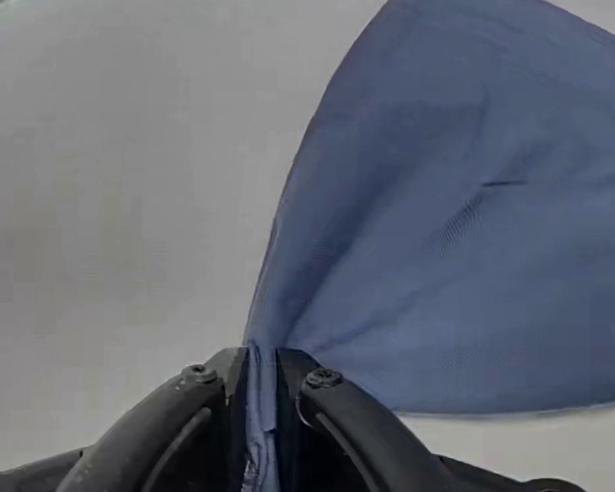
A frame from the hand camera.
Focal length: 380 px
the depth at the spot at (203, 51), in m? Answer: 0.216
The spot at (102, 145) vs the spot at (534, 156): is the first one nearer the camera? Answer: Yes
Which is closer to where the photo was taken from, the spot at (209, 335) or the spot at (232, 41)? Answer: spot at (209, 335)
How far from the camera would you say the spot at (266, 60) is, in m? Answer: 0.214
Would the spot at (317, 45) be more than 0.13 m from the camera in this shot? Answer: Yes
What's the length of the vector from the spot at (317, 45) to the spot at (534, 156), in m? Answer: 0.158
